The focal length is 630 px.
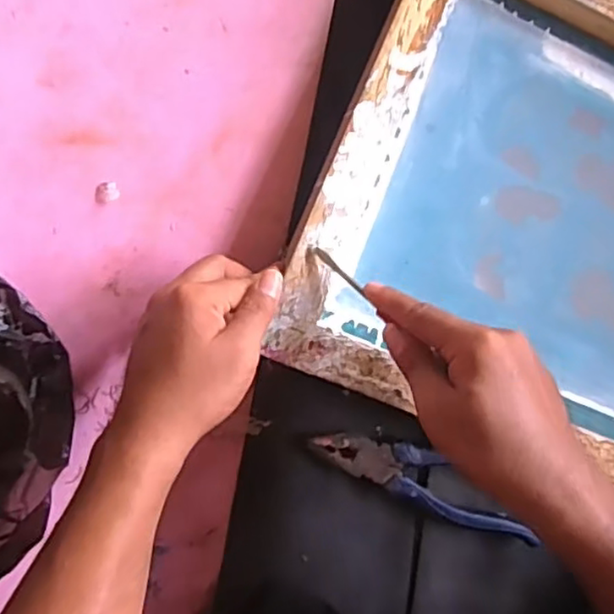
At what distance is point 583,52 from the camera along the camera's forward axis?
49.9 cm

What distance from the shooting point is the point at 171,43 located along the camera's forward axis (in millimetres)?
455

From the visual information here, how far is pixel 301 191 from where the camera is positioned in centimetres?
48.2

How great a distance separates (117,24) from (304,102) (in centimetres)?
15.1

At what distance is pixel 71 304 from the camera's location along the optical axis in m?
0.47

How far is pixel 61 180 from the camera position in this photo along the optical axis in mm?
455

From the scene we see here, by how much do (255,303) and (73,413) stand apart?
6.14 inches

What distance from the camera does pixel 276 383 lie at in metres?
0.50

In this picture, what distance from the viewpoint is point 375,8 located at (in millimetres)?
467

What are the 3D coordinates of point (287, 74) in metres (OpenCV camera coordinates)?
(-0.015, -0.182, 0.469)

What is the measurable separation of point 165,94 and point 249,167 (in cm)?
8.4

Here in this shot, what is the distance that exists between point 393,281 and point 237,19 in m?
0.24

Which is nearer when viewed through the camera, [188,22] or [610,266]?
[188,22]

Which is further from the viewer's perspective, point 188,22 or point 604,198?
point 604,198

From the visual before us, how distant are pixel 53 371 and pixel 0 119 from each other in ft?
0.60

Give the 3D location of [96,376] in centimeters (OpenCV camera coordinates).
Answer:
(-15.3, 4.6, 47.7)

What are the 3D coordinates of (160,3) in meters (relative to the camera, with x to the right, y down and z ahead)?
(-0.111, -0.230, 0.449)

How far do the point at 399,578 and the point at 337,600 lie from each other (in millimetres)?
50

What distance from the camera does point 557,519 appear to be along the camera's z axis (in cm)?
34.7

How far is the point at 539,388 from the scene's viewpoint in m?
0.38
